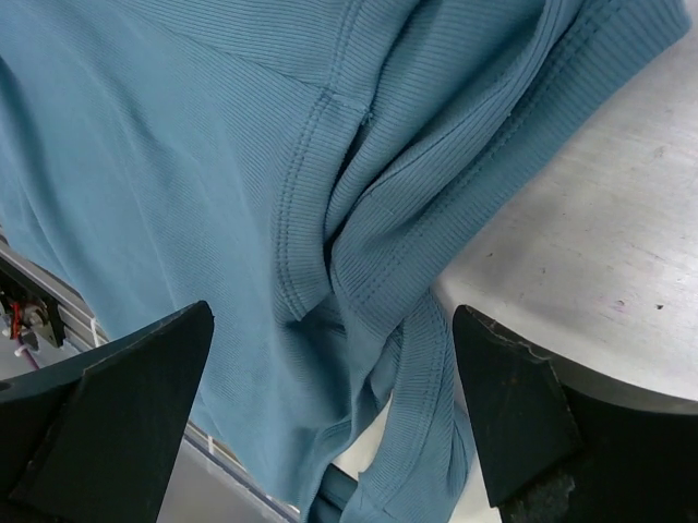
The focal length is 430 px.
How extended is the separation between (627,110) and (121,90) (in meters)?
0.23

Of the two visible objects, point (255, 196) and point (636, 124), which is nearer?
point (636, 124)

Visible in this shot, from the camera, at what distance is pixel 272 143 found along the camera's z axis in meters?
0.17

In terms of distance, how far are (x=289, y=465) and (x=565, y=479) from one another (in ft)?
0.71

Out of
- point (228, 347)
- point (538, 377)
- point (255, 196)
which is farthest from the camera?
point (228, 347)

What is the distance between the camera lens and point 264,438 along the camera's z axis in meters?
0.26

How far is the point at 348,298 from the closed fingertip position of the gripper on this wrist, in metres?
0.02

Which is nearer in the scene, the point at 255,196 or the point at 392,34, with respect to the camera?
the point at 392,34

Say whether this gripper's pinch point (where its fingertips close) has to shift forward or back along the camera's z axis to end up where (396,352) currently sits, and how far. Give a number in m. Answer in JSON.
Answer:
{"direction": "forward", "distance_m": 0.033}

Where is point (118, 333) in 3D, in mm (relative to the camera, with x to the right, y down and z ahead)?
(-179, 51, 329)

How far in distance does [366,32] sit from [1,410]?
12.9 centimetres

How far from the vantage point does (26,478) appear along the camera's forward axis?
0.215 feet

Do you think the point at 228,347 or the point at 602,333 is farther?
the point at 228,347

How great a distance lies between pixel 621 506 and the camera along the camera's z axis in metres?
0.06

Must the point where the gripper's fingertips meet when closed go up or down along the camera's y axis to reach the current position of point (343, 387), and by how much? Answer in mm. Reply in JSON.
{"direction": "down", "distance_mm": 42}

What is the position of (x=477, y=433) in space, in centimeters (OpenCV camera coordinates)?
(3.7, 4.8, 12.2)

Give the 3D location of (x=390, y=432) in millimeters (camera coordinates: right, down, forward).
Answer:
(20, 77, 200)

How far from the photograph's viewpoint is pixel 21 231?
33.6cm

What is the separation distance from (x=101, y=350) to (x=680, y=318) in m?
0.17

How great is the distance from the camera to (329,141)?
0.488 feet

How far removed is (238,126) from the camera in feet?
0.58

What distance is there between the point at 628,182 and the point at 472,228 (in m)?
0.05

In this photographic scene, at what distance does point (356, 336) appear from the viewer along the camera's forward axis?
17.6cm

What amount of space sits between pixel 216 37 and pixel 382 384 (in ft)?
0.53

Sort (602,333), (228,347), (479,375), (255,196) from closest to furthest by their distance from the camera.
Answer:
1. (479,375)
2. (602,333)
3. (255,196)
4. (228,347)

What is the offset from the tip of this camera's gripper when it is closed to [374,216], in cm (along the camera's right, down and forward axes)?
(1.5, -3.5, 0.1)

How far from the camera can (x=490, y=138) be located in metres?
0.13
